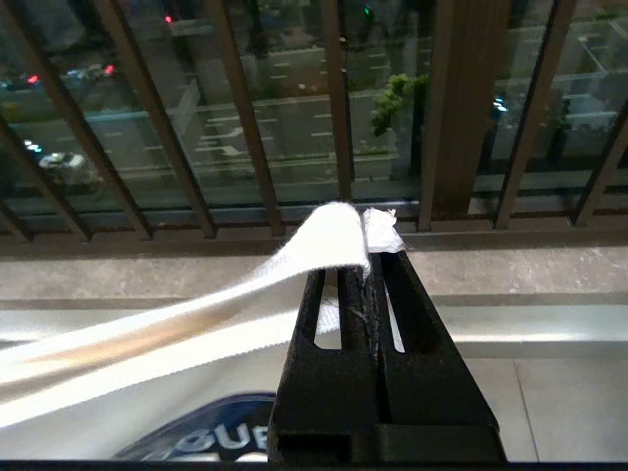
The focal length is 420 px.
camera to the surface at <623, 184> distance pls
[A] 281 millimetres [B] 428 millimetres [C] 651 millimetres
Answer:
[C] 651 millimetres
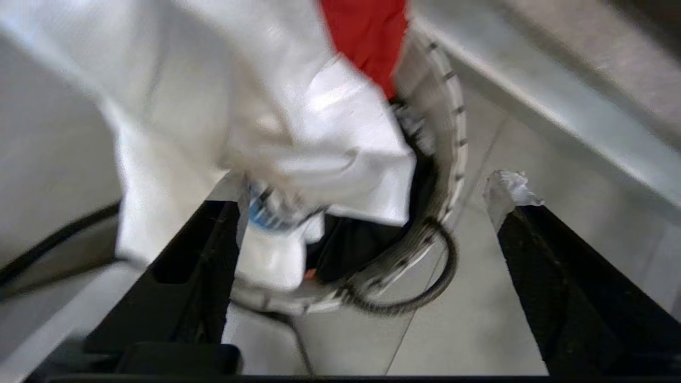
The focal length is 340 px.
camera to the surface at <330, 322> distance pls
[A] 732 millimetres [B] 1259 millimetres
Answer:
[A] 732 millimetres
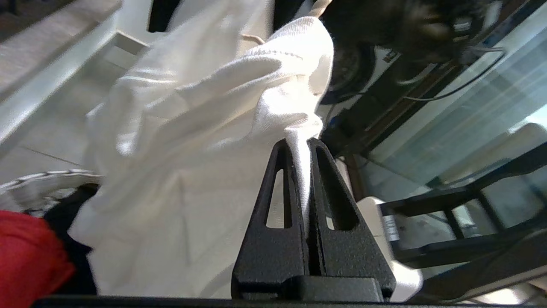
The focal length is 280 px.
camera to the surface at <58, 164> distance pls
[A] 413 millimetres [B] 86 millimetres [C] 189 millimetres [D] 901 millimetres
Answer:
[D] 901 millimetres
